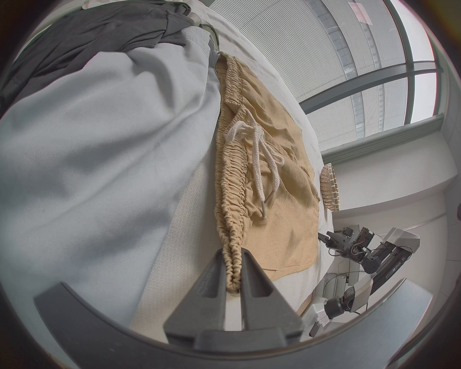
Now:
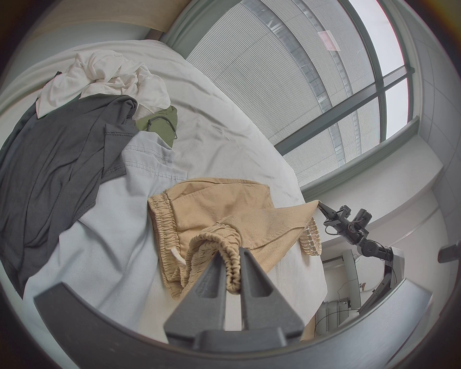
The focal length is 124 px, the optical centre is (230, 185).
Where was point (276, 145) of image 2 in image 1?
[299, 103]
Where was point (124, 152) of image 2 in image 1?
[184, 30]
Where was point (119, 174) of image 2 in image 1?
[179, 42]
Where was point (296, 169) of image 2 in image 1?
[317, 131]
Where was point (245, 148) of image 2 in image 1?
[276, 87]
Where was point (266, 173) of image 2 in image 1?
[295, 117]
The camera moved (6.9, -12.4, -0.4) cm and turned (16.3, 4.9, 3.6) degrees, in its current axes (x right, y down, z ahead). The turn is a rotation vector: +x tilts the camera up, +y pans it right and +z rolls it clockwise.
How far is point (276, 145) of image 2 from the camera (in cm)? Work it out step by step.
In image 1: (299, 103)
Lens distortion: too large to triangulate
Estimated depth ≈ 144.6 cm
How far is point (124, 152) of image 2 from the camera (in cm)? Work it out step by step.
In image 1: (184, 30)
Lens distortion: too large to triangulate
Estimated depth ≈ 14.2 cm
